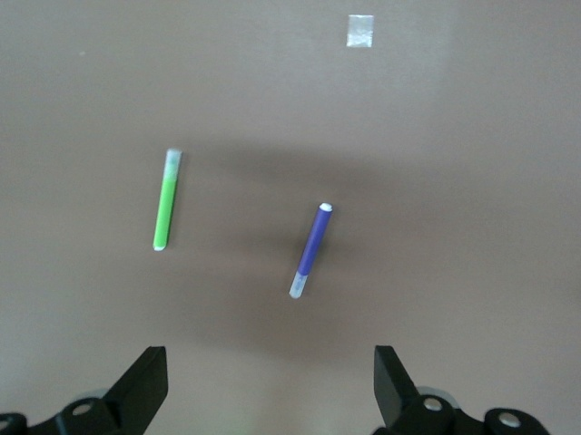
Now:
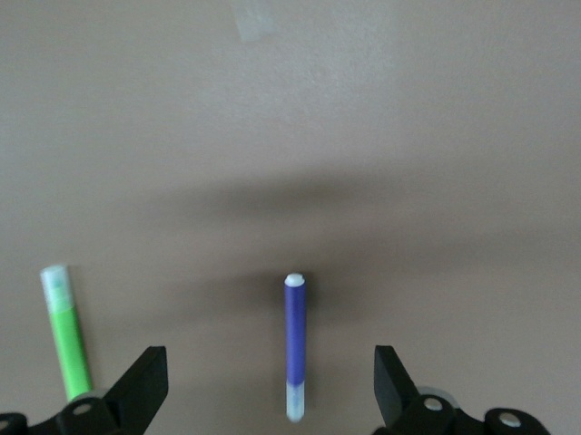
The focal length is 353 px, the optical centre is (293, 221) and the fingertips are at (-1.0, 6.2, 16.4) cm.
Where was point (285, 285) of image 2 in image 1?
[319, 208]
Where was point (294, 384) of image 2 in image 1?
[301, 274]
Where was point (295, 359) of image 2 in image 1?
[308, 258]
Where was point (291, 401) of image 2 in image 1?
[295, 284]
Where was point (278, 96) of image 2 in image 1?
[356, 88]
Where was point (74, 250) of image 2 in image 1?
[189, 144]
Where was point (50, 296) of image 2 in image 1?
[166, 168]
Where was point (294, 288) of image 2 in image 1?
[324, 212]
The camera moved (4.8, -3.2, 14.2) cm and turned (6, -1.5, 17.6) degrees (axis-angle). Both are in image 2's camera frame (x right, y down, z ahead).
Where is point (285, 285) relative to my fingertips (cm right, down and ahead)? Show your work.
Same point in image 1: (319, 208)
Lens distortion: small
Without the rotation = (319, 208) rotated by (-6, 1.5, -17.6) degrees = (329, 236)
Shift in y = 236 − 285 = -49 px
Pixels from centre = 236 − 221 = 15 px
Depth = (focal length × move down − pixels from centre × move ahead) ÷ shift = (353 × (-3.2) − 15 × 14.2) ÷ (-49) = (-1129.6 − 213) ÷ (-49) = -1342.6 ÷ (-49) = 27.4 cm
Right of the camera = (x − centre x) × depth ÷ focal length = (285 − 293) × 27.4 ÷ 353 = -0.6 cm
Down from the camera = (y − centre y) × depth ÷ focal length = (285 − 221) × 27.4 ÷ 353 = 5.0 cm
From the fingertips = (right, down, depth) − fingertips = (-0.6, 5.0, 27.4) − (-1.0, 6.2, 16.4) = (0.4, -1.2, 11.0) cm
Would closing now pinch that exact spot? no
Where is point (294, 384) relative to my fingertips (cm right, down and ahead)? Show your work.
Same point in image 1: (301, 274)
Lens distortion: small
Without the rotation = (301, 274) rotated by (-6, 1.5, -17.6) degrees = (332, 306)
Shift in y = 306 − 384 = -78 px
Pixels from centre = 306 − 221 = 85 px
Depth = (focal length × move down − pixels from centre × move ahead) ÷ shift = (353 × (-3.2) − 85 × 14.2) ÷ (-78) = (-1129.6 − 1207) ÷ (-78) = -2336.6 ÷ (-78) = 30.0 cm
Right of the camera = (x − centre x) × depth ÷ focal length = (294 − 293) × 30.0 ÷ 353 = 0.1 cm
Down from the camera = (y − centre y) × depth ÷ focal length = (384 − 221) × 30.0 ÷ 353 = 13.9 cm
From the fingertips = (right, down, depth) − fingertips = (0.1, 13.9, 30.0) − (-1.0, 6.2, 16.4) = (1.1, 7.7, 13.6) cm
Would closing now pinch that exact spot? no
